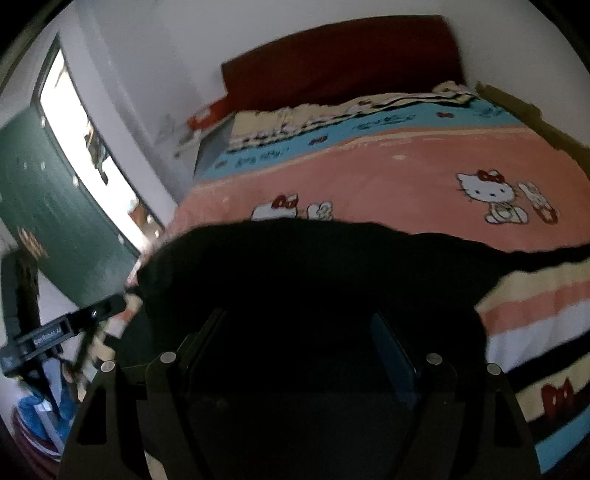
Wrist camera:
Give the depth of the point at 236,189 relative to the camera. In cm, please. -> 75.0 centimeters
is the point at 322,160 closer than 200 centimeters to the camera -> Yes
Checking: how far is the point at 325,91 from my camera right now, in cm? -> 107.4 centimeters
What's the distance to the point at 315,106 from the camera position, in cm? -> 110.1 centimeters
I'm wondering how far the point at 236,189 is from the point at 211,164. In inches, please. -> 29.5 inches
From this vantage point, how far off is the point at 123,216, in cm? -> 168.5 centimeters
